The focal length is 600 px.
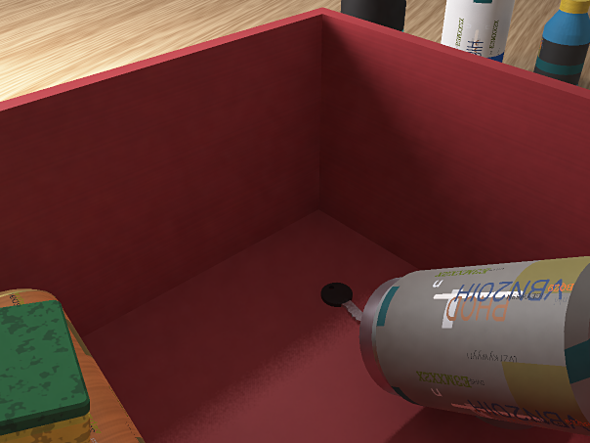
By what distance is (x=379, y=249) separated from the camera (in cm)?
47.9

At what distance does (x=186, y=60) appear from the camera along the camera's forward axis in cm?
36.6

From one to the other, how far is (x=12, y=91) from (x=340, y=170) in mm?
476

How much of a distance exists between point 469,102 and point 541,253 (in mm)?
103

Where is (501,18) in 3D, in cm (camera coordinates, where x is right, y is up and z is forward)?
(23.4, 23.0, 68.7)

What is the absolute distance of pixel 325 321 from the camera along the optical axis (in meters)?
0.415

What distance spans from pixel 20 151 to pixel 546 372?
10.83 inches

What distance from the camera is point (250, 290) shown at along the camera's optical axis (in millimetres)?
441

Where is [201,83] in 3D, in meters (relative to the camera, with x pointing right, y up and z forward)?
(-0.059, 0.087, 0.382)

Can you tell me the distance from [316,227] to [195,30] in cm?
53.2

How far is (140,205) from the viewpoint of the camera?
390mm

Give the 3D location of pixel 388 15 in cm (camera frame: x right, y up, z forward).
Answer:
(8.3, 18.3, 54.0)

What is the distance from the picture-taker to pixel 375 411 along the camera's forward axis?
355 mm

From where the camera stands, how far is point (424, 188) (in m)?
0.421

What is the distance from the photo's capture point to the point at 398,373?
1.013 feet

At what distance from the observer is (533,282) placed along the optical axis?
253 mm

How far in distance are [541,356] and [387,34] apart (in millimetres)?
236
